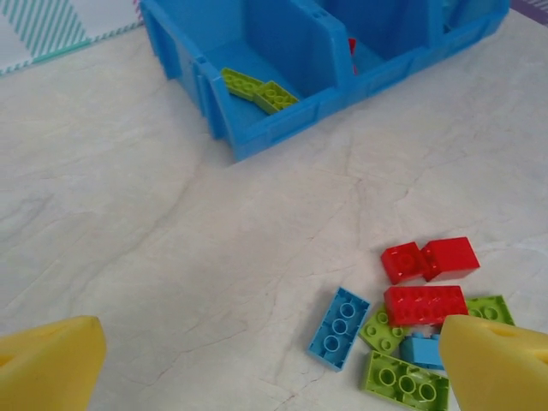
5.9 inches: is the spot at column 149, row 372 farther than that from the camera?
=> yes
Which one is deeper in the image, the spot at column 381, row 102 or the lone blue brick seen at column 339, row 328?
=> spot at column 381, row 102
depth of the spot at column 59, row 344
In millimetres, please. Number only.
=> 75
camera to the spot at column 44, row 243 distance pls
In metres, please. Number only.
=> 0.345
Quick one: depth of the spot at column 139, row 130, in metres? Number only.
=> 0.425
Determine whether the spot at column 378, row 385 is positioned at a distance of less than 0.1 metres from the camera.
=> no
